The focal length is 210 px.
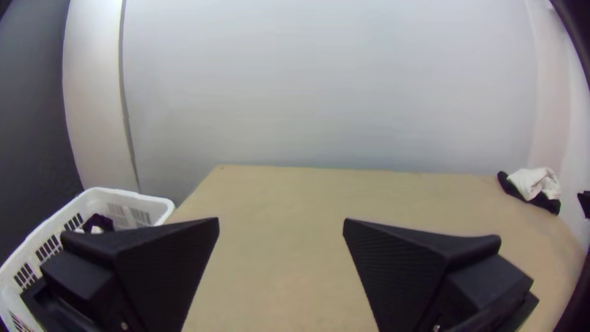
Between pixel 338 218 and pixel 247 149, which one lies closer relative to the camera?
pixel 338 218

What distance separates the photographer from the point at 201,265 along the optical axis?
0.277ft

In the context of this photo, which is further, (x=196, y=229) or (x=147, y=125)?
(x=147, y=125)

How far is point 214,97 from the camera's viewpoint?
0.566m

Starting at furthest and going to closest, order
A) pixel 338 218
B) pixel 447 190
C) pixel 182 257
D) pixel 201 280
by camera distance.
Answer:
pixel 447 190, pixel 338 218, pixel 201 280, pixel 182 257

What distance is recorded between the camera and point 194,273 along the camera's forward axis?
0.077 m

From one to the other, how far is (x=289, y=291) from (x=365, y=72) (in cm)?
55.3

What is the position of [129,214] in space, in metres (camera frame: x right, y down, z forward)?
(-0.418, 0.123, 0.473)

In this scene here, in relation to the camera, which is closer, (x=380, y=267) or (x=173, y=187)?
(x=380, y=267)

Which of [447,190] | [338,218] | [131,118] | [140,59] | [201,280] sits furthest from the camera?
[131,118]

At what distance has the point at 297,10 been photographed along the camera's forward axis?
0.455 metres

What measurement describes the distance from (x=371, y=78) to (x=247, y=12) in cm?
39.3

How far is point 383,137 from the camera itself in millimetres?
571

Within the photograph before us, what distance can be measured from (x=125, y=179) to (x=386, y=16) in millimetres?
1102

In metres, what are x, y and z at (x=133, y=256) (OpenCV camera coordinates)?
(-0.041, 0.024, 0.045)

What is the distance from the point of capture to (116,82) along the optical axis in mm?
549

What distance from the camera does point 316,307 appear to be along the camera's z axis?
21.2 cm

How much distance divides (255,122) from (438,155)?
606mm

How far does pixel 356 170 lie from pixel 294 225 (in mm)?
301

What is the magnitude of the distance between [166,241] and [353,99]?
0.584 metres

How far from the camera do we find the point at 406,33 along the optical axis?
44.1 centimetres

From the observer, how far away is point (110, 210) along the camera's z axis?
0.485 metres

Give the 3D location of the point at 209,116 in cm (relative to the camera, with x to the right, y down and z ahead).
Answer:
(-20.9, -15.8, 58.9)
